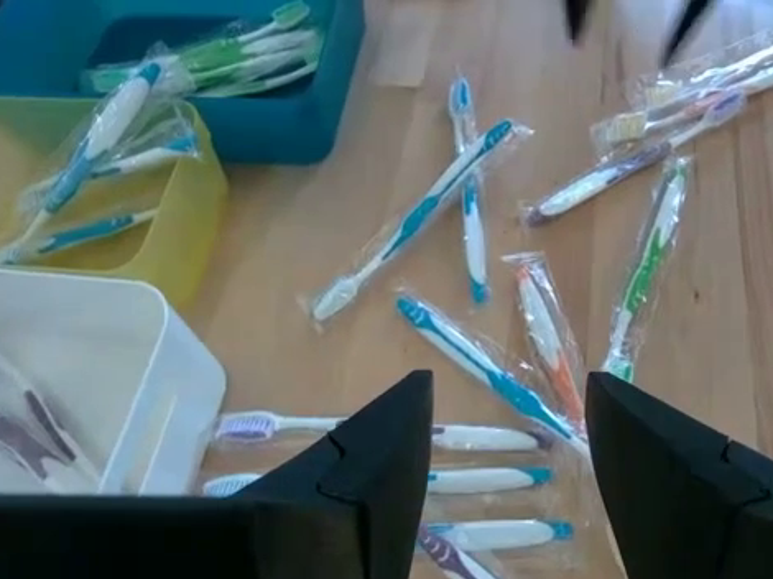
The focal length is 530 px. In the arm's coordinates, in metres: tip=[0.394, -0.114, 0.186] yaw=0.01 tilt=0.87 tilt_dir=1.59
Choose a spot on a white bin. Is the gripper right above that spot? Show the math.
White bin: at (94, 336)
Going straight down, the gripper lands at: (487, 519)
Gap right in the picture ≈ -0.231 m
Gap up in the picture ≈ 0.101 m
Picture right, in the arm's axes = (cos(yaw), sin(yaw)) = (cos(0.01), sin(0.01)) = (1.000, 0.010)
Picture up, in the arm's axes = (-sin(yaw), cos(yaw)) = (-0.010, 1.000)
Move = gap right * picture right + gap up * picture up = -0.231 * (1.000, 0.010) + 0.101 * (-0.010, 1.000) = (-0.232, 0.099) m
New position = tip + move = (0.394, -0.114) + (-0.232, 0.099) = (0.162, -0.015) m
Distance to move = sqrt((-0.232)^2 + 0.099^2) = 0.252 m
Lined up (within 0.02 m)? 0.252 >= 0.02, so no
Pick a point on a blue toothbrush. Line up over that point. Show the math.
Blue toothbrush: at (459, 106)
Going straight down, the gripper lands at: (487, 519)
Gap right in the picture ≈ -0.012 m
Gap up in the picture ≈ 0.284 m
Picture right, in the arm's axes = (cos(yaw), sin(yaw)) = (cos(0.01), sin(0.01)) = (1.000, 0.010)
Picture up, in the arm's axes = (-sin(yaw), cos(yaw)) = (-0.010, 1.000)
Move = gap right * picture right + gap up * picture up = -0.012 * (1.000, 0.010) + 0.284 * (-0.010, 1.000) = (-0.015, 0.284) m
New position = tip + move = (0.394, -0.114) + (-0.015, 0.284) = (0.379, 0.170) m
Distance to move = sqrt((-0.015)^2 + 0.284^2) = 0.284 m
Lined up before the move (within 0.02 m)? 0.284 >= 0.02, so no
